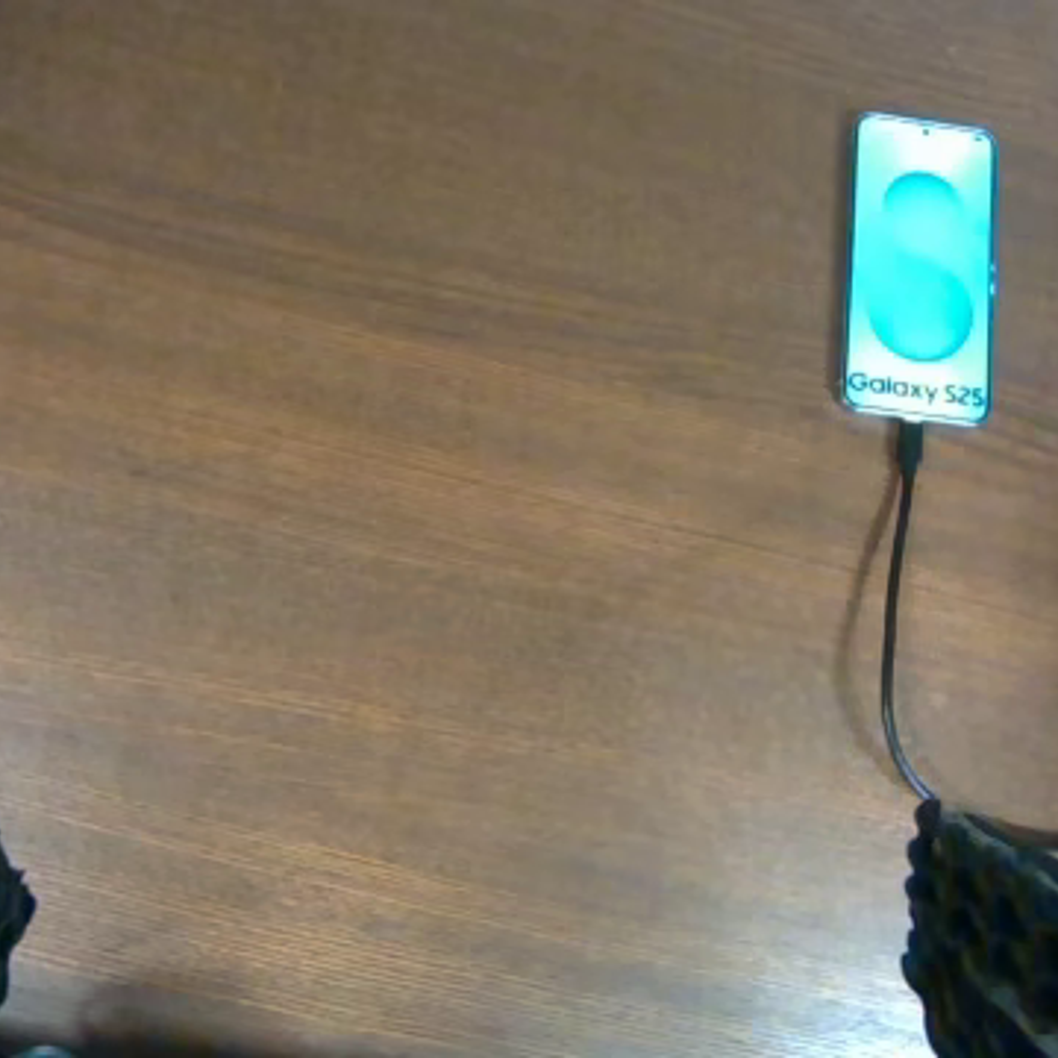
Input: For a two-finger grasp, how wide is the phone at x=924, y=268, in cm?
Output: That'd be about 7.0 centimetres.
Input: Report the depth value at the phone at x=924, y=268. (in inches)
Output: Depth: 17.4 inches.
